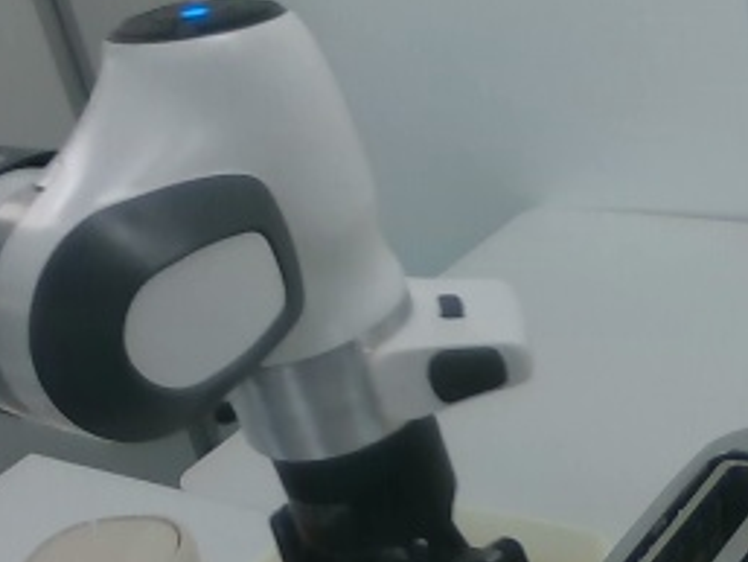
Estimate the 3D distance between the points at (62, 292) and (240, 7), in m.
0.140
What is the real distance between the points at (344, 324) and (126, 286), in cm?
11.4
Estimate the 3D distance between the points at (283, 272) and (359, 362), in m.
0.065
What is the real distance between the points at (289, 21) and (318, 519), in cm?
21.1
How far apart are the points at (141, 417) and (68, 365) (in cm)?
3.5
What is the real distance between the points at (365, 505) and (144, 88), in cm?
20.0
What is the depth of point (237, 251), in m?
0.643
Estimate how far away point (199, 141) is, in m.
0.647
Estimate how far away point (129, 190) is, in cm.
63.3
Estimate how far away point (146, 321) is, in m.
0.626
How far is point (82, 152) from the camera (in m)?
0.644
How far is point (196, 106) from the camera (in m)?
0.646
